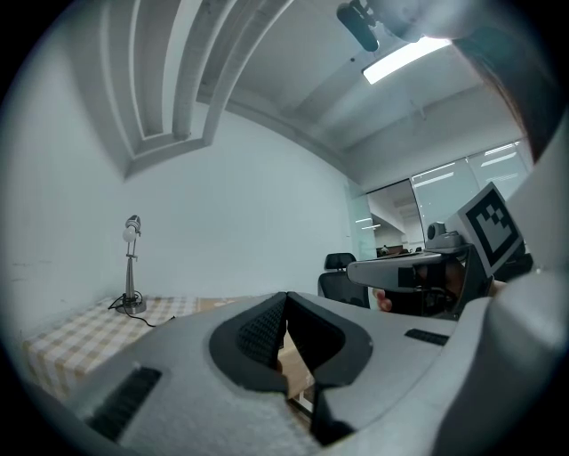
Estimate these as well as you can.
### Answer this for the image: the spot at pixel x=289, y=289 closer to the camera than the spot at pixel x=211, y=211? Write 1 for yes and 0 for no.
0

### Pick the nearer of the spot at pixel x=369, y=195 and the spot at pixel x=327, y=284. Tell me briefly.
It's the spot at pixel x=327, y=284.

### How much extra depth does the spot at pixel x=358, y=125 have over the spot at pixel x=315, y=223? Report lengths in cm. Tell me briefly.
36 centimetres farther.

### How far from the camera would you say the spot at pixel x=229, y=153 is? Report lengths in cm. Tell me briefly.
I'd estimate 93 centimetres.

